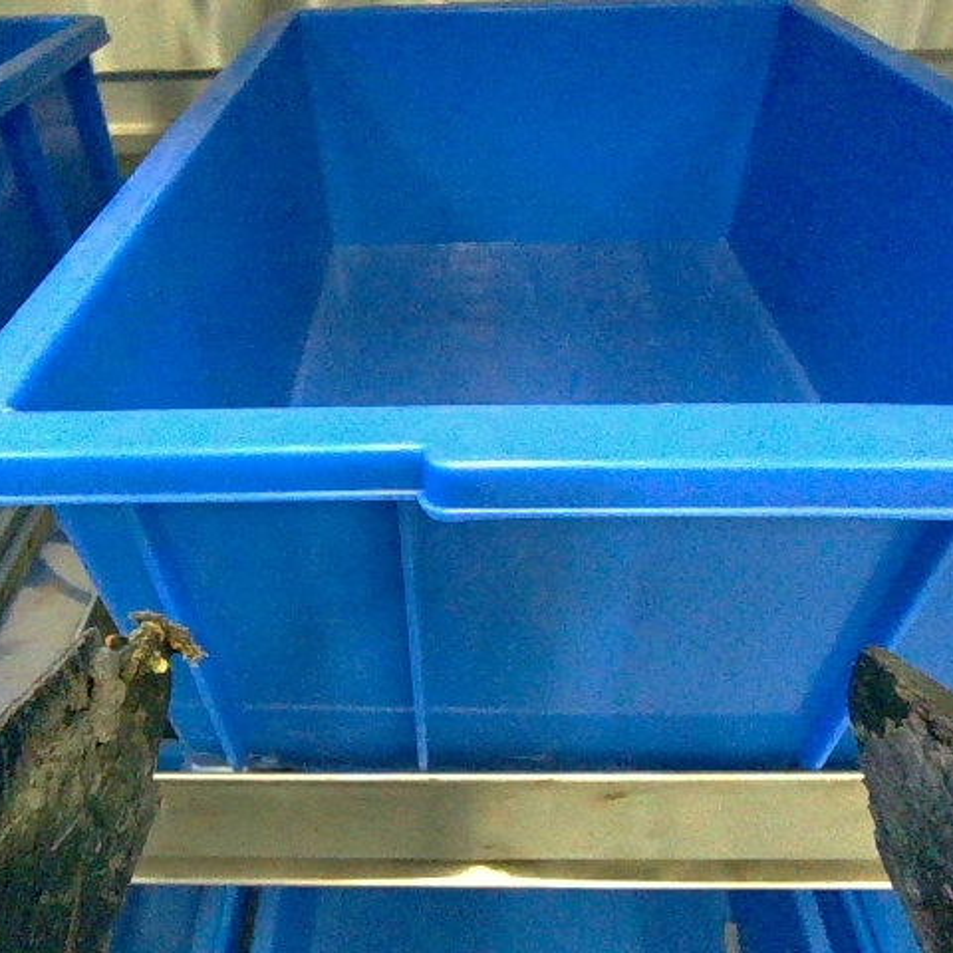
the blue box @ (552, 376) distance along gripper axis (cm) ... 38.7
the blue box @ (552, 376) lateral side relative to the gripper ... right
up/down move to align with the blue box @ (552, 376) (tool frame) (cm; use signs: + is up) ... -11.9
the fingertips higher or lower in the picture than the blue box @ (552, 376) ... lower
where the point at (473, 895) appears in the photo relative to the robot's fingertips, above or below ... below
